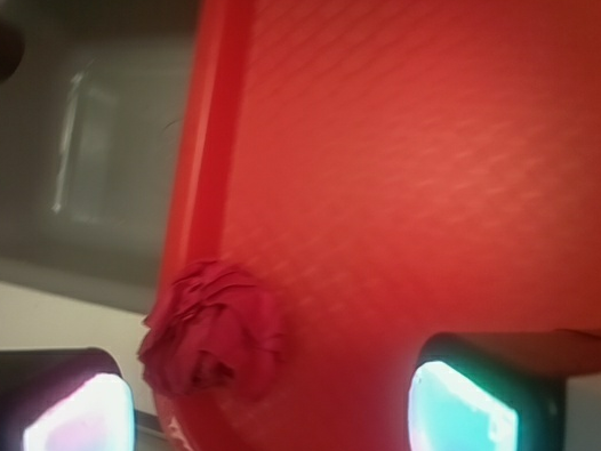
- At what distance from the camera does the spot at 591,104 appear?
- 0.136 m
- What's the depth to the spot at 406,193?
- 0.147 m
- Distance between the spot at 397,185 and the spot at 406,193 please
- 0.005 m
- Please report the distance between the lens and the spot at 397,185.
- 0.148 m
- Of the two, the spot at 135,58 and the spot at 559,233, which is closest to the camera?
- the spot at 559,233
